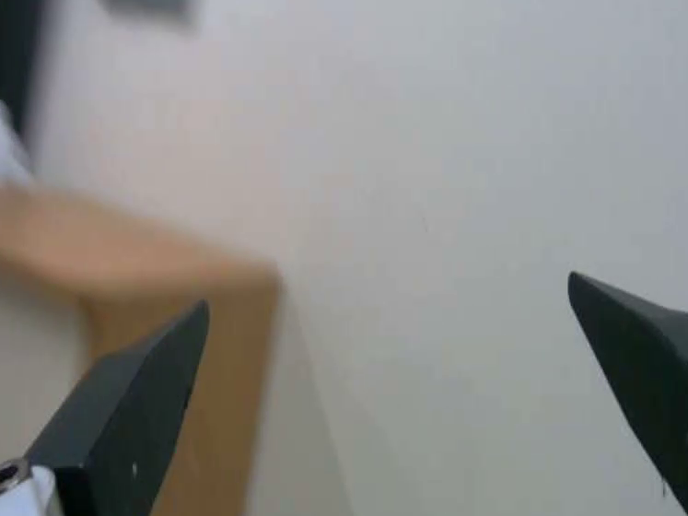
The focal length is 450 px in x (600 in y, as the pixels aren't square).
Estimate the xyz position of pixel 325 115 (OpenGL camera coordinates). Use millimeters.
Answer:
(-25, 145, -609)

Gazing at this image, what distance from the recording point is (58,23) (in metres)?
0.756

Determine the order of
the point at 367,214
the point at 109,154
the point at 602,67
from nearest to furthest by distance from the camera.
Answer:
1. the point at 602,67
2. the point at 367,214
3. the point at 109,154

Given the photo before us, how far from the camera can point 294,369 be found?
635 millimetres

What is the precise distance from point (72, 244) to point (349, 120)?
0.341 metres

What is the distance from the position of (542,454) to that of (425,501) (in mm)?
152

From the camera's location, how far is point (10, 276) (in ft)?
1.119

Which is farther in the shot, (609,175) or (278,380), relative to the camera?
(278,380)

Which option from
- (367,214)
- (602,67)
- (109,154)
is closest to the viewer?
(602,67)

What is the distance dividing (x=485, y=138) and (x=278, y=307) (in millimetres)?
324

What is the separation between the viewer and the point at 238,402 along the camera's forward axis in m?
0.578

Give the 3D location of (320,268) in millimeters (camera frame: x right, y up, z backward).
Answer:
(-31, -11, -617)

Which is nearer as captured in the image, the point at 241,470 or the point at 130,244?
the point at 130,244

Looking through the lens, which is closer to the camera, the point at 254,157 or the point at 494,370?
the point at 494,370

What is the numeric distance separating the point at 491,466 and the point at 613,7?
0.418 meters

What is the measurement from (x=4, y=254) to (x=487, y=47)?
50.2 centimetres

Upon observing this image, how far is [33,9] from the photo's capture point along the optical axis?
0.713 m

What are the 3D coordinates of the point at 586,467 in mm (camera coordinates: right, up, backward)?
(277, -180, -503)

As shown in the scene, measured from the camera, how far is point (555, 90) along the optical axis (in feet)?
1.653

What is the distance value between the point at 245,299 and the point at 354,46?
28.4 centimetres

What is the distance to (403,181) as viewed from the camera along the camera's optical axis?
0.572 m

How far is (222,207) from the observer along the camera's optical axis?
671 mm

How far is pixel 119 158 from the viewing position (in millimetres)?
734
